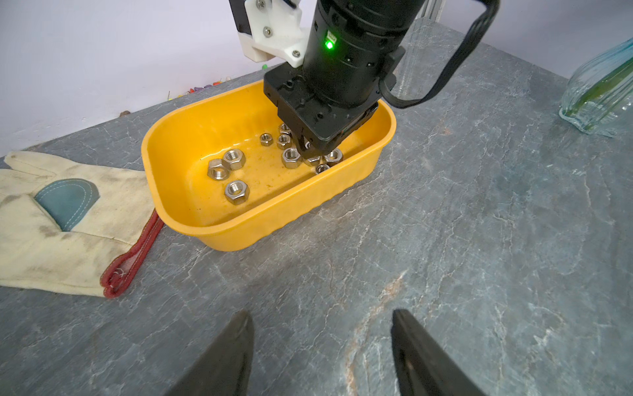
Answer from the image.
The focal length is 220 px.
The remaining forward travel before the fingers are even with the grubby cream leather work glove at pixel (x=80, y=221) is 13.5 centimeters.
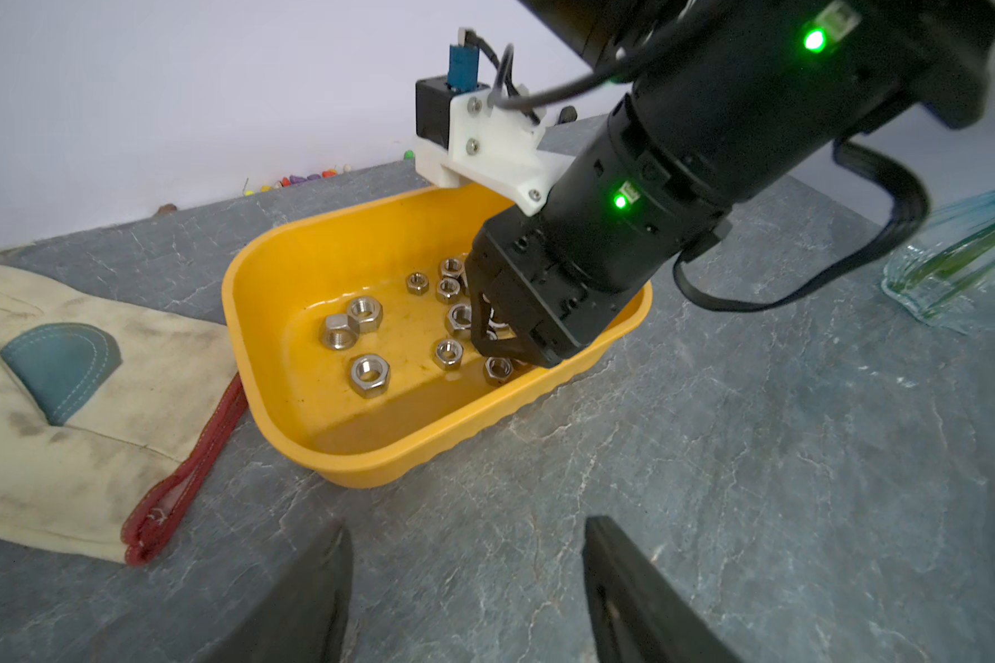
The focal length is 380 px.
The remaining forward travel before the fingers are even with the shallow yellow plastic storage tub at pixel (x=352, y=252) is 20.8 centimeters.
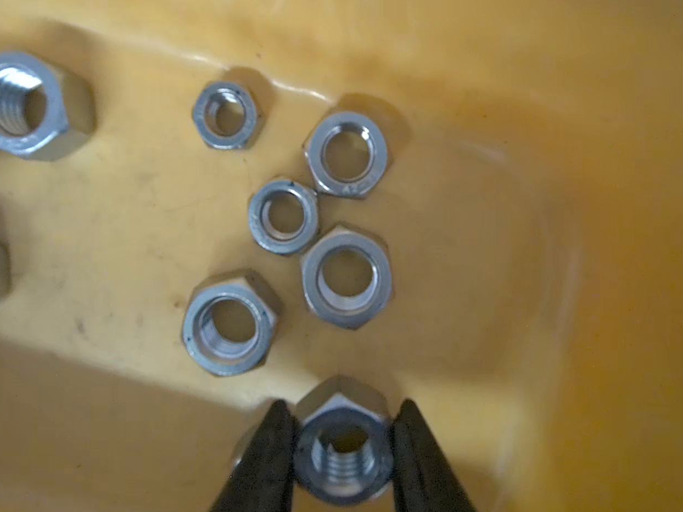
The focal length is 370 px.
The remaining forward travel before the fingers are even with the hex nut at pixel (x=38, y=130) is 3.0 centimeters.
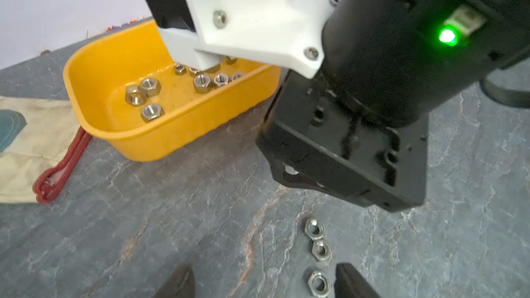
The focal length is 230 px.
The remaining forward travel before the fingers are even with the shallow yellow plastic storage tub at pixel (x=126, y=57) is 26.4 centimeters.
